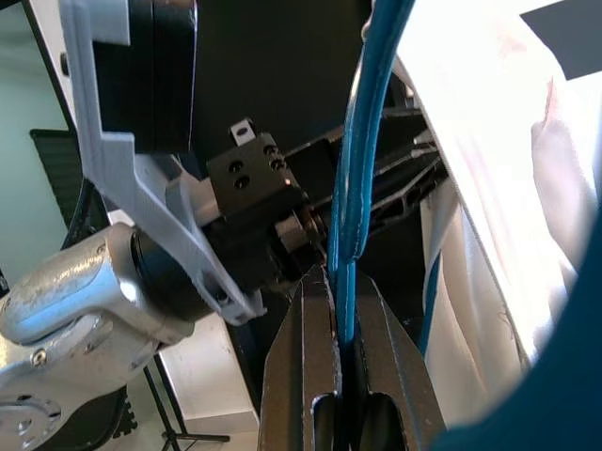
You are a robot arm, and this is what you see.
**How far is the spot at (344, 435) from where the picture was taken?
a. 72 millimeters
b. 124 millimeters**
a. 72 millimeters

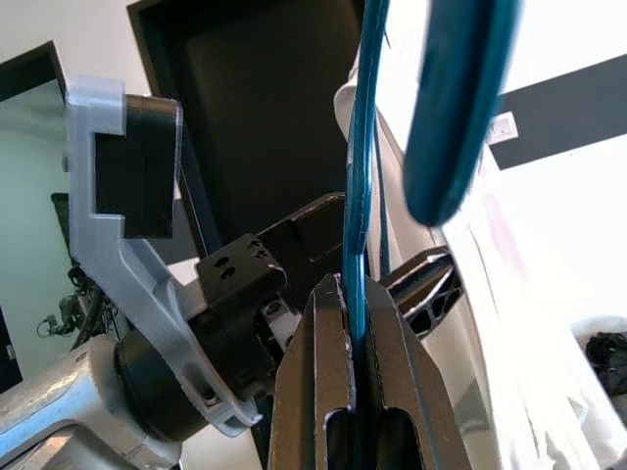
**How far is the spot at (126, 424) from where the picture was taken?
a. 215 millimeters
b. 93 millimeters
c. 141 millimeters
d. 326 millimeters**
c. 141 millimeters

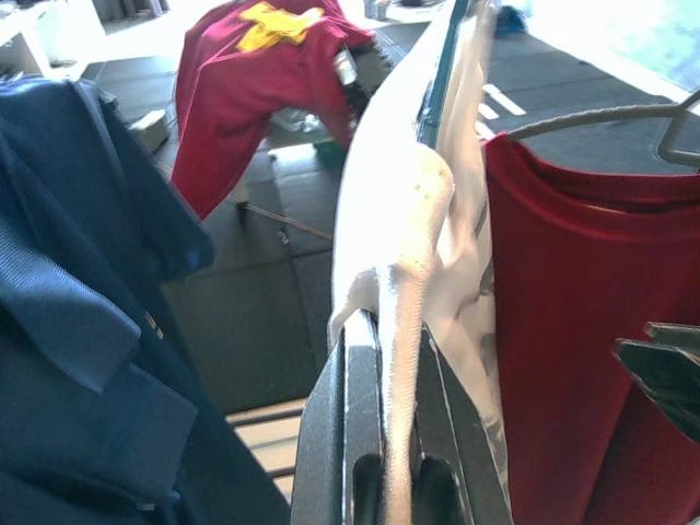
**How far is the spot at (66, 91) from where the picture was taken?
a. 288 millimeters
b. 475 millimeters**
a. 288 millimeters

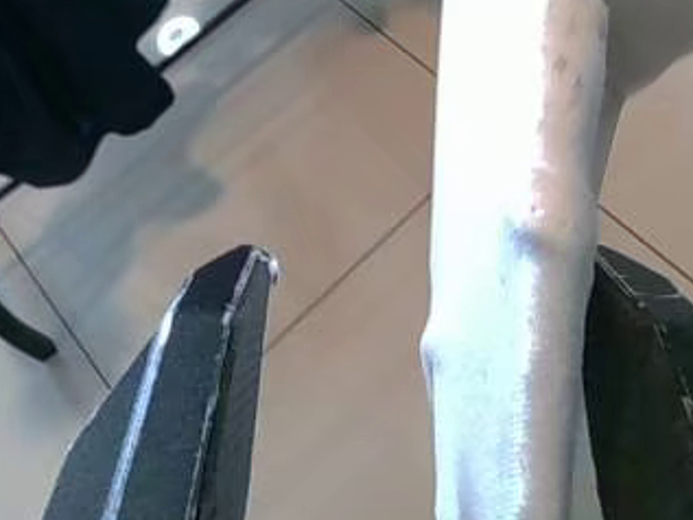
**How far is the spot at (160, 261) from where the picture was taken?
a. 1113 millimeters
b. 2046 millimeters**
a. 1113 millimeters

